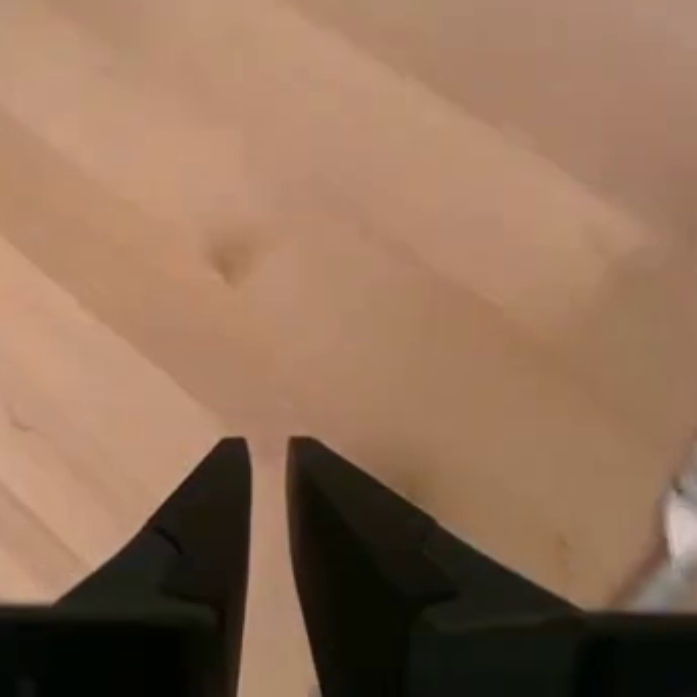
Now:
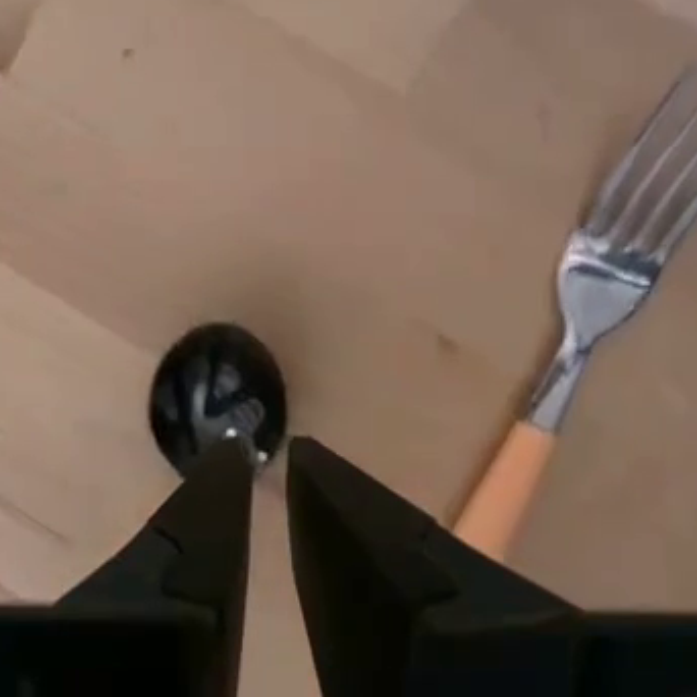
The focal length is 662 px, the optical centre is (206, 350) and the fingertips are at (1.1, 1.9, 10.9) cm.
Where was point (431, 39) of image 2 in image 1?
[572, 304]
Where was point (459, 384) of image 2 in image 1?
[568, 572]
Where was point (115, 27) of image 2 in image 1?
[319, 267]
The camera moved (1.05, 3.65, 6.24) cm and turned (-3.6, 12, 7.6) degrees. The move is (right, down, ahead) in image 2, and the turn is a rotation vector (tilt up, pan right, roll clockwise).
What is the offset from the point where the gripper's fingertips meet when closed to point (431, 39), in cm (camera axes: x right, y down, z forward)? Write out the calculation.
In image 1: (572, 304)
Lens distortion: small
Corrected for the turn = (572, 304) rotated by (3.6, -12, -7.6) degrees = (399, 232)
Shift in y = 232 - 39 = 193 px
Pixels from centre = 232 - 350 = -118 px
Depth = (focal length * move down - pixels from centre * move ahead) / shift = (662 * 3.65 - (-118) * 6.24) / 193 = (2416.3 - (-736.32)) / 193 = 3152.62 / 193 = 16.3 cm
Right of the camera = (x - centre x) * depth / focal length = (431 - 206) * 16.3 / 662 = 5.5 cm
Down from the camera = (y - centre y) * depth / focal length = (39 - 350) * 16.3 / 662 = -7.7 cm
From the fingertips = (right, down, depth) - fingertips = (5.5, -7.7, 16.3) - (1.1, 1.9, 10.9) = (4.4, -9.6, 5.4) cm
Between the fingers? no
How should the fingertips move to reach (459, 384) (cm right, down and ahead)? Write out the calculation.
In image 1: (568, 572)
Lens distortion: small
Corrected for the turn = (568, 572) rotated by (3.6, -12, -7.6) degrees = (421, 474)
Shift in y = 474 - 384 = 90 px
Pixels from centre = 474 - 350 = 124 px
Depth = (focal length * move down - pixels from centre * move ahead) / shift = (662 * 3.65 - 124 * 6.24) / 90 = (2416.3 - 773.76) / 90 = 1642.54 / 90 = 18.3 cm
Right of the camera = (x - centre x) * depth / focal length = (459 - 206) * 18.3 / 662 = 7.0 cm
Down from the camera = (y - centre y) * depth / focal length = (384 - 350) * 18.3 / 662 = 0.9 cm
From the fingertips = (right, down, depth) - fingertips = (7.0, 0.9, 18.3) - (1.1, 1.9, 10.9) = (5.9, -1.0, 7.4) cm
Between the fingers? no
